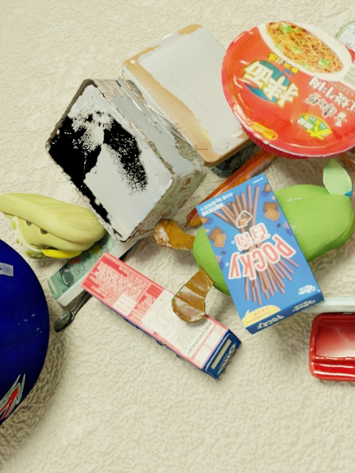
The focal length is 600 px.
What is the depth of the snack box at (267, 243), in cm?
63.4
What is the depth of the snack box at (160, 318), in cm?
72.8
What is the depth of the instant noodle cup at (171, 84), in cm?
86.8
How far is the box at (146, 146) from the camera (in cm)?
75.8
